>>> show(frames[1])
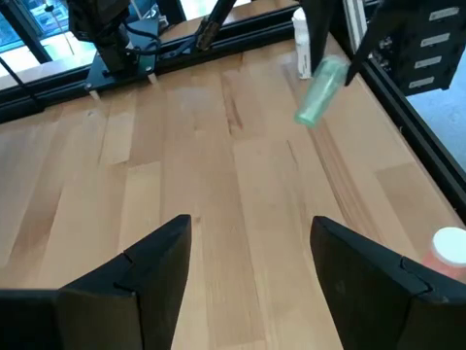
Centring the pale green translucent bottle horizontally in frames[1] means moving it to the left.
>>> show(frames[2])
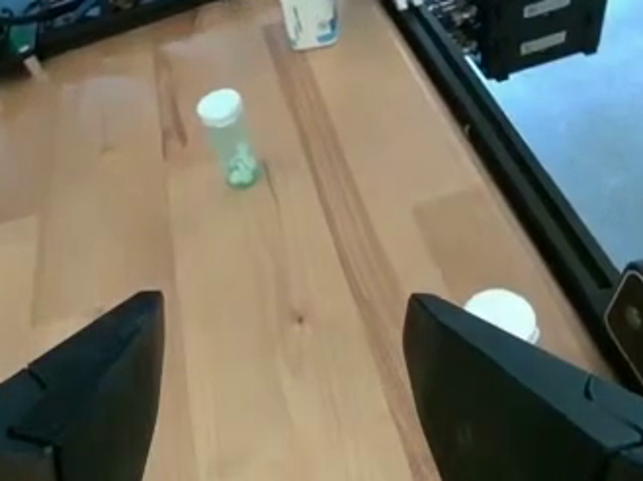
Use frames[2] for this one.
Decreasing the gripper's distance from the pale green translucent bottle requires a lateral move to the left.
